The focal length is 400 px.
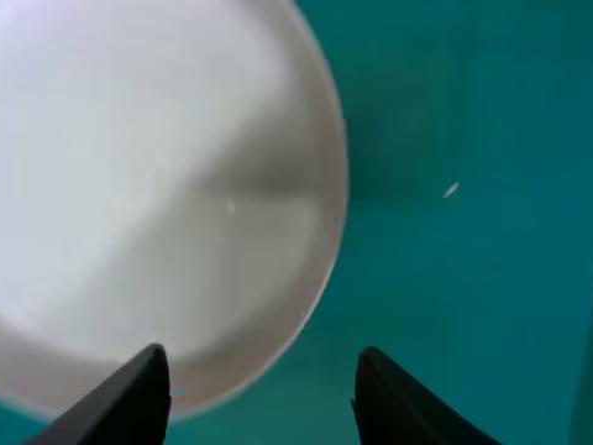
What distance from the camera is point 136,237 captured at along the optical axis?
151 mm

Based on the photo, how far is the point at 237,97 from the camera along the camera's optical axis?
13.9 centimetres

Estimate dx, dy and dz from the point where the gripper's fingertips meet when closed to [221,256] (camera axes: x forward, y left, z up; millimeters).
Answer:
(53, 19, 22)

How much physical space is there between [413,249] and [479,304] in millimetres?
33

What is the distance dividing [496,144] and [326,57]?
0.219 feet

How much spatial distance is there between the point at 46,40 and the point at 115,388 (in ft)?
0.440

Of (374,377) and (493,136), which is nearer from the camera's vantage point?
(374,377)

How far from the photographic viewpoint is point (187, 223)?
0.147 meters

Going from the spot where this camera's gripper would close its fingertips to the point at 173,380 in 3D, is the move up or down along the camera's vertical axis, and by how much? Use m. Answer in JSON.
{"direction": "down", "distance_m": 0.030}

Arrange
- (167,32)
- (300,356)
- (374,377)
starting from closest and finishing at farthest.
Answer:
(374,377) → (167,32) → (300,356)

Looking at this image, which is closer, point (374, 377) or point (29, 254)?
point (374, 377)

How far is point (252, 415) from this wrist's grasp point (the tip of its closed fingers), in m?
0.086

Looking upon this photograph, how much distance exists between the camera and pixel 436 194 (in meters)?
0.150

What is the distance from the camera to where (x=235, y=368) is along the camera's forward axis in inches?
6.23

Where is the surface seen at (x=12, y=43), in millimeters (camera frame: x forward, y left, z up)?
(139, 106, 67)

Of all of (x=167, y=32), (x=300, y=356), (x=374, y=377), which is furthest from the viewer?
(x=300, y=356)

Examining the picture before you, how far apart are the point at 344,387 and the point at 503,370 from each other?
0.060m

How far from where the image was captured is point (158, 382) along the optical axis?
86 mm

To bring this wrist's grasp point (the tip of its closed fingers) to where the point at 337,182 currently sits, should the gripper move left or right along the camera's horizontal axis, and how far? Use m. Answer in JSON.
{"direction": "right", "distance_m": 0.023}

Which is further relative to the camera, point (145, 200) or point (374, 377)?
point (145, 200)

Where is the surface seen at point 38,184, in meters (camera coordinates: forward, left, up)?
(0.150, 0.102, 0.015)

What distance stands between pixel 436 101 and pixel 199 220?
0.311 ft

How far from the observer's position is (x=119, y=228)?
15.1 centimetres

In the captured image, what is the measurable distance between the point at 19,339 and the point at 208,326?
84 mm

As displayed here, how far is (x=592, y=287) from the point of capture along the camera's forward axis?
0.152 m

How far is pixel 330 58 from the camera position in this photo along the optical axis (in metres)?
0.143

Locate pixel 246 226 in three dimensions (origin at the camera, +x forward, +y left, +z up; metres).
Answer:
(0.146, 0.019, -0.002)
